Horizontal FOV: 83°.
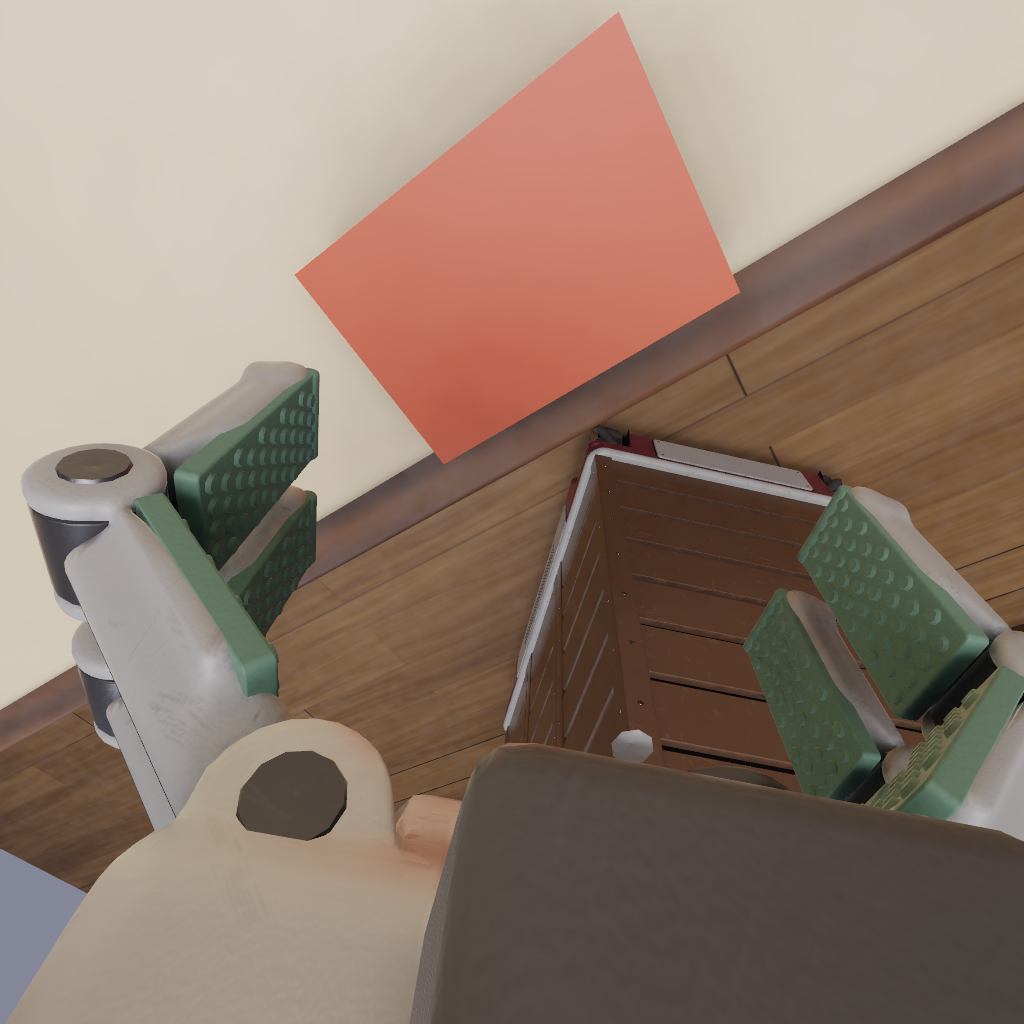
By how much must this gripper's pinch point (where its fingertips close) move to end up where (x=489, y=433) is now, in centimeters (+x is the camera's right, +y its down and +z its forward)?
(-2.0, -3.5, 10.2)

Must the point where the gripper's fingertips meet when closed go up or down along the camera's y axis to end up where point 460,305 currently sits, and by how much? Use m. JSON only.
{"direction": "up", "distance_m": 0.078}

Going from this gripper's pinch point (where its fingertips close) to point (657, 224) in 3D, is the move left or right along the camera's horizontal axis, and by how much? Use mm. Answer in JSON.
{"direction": "right", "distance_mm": 38}

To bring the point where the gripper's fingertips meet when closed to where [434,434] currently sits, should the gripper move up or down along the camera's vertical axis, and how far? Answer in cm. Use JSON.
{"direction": "up", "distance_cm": 3.5}

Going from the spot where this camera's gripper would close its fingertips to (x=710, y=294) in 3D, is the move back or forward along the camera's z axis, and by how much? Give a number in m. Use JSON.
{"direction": "forward", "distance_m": 0.067}

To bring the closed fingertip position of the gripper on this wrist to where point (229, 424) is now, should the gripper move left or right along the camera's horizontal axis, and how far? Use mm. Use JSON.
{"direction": "left", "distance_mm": 56}

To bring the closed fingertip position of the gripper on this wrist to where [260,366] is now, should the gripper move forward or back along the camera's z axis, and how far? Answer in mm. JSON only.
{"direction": "back", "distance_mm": 23}

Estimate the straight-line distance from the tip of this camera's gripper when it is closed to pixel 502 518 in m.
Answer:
1.102

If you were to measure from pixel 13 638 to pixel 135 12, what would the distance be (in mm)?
377

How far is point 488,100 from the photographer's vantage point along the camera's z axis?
212mm

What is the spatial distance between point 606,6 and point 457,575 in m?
1.187

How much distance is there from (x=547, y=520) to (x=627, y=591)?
1.854 ft

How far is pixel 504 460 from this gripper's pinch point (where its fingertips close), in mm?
216

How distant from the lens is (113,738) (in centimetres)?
9.7

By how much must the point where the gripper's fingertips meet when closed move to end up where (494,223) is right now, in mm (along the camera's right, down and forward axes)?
(-16, -100, 60)

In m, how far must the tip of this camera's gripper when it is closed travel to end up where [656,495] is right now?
0.784

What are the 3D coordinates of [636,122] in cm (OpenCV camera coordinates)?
(3.8, -11.9, 17.8)

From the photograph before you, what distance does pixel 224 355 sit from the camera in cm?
27.2

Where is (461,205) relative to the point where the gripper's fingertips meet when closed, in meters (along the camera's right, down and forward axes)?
(-0.027, -0.105, 0.057)

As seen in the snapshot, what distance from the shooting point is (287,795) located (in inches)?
1.83
